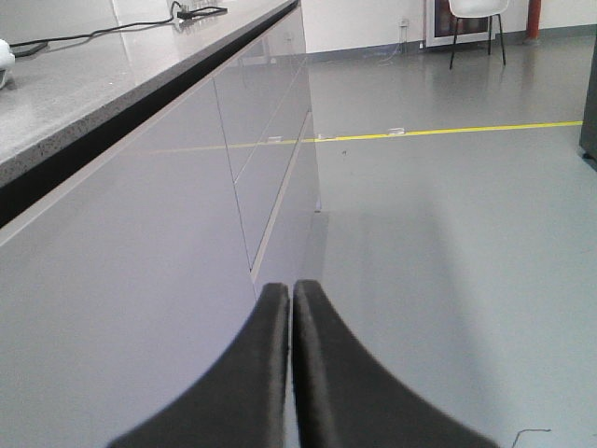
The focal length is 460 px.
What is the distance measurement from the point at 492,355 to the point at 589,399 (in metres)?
0.225

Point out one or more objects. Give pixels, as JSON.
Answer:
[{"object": "white chair", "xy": [477, 7]}]

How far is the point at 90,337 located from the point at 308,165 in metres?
1.322

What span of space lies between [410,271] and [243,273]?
0.910 metres

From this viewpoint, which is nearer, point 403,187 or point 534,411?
point 534,411

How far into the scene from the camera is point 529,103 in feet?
9.842

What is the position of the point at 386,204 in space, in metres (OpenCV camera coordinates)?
(0.439, 0.007, 2.030)

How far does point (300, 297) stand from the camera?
4.30 inches

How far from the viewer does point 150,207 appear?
1.723 feet

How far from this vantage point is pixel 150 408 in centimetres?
51.0

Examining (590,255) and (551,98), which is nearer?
(590,255)

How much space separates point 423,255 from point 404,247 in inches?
3.17

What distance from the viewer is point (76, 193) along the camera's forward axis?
1.314 feet

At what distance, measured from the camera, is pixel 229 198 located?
0.790 metres

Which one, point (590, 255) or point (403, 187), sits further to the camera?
point (403, 187)

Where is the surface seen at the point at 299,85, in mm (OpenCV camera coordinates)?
(44, -399, 1561)

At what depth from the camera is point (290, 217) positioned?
128.3 centimetres

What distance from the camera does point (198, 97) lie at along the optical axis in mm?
689
